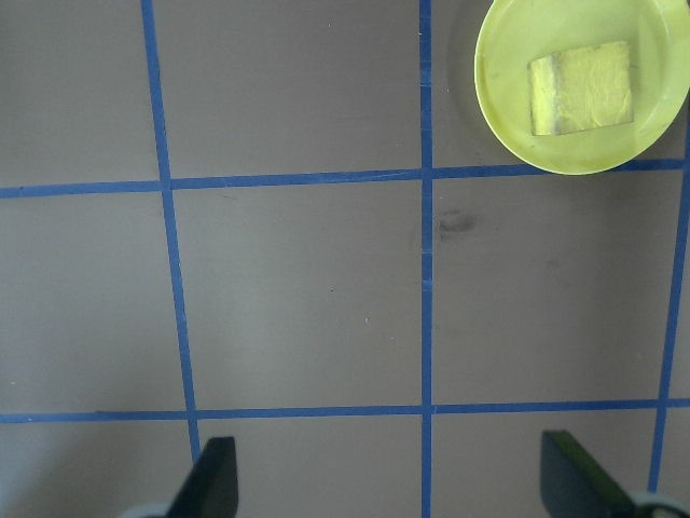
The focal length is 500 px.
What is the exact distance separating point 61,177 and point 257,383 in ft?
0.899

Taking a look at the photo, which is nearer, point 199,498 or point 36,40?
point 199,498

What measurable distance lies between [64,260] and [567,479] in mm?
496

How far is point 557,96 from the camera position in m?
0.384

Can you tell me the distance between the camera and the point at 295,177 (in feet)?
1.521

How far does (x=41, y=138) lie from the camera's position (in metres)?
0.462

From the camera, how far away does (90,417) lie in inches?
20.79

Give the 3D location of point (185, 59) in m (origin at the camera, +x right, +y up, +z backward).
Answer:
(-0.145, 0.176, -0.443)

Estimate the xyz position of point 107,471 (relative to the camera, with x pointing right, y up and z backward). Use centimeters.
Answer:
(-26.4, -23.2, -54.3)

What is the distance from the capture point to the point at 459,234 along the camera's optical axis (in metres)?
0.471

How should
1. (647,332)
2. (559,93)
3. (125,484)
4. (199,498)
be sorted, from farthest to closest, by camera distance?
(125,484)
(647,332)
(559,93)
(199,498)

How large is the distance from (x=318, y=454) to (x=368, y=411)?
0.241 ft

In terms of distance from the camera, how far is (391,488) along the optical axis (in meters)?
0.537

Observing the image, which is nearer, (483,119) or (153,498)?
(483,119)

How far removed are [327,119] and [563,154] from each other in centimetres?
21.3

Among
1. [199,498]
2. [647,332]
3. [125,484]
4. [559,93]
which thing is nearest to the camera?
[199,498]

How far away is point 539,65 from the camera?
0.406m

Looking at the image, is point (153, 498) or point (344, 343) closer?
point (344, 343)

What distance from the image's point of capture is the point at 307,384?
20.15 inches

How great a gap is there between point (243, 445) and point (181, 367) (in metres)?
0.107

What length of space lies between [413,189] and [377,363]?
0.177 meters

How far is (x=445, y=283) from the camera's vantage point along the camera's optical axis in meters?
0.483

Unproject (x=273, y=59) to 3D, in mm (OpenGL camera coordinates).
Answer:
(-67, 175, -440)
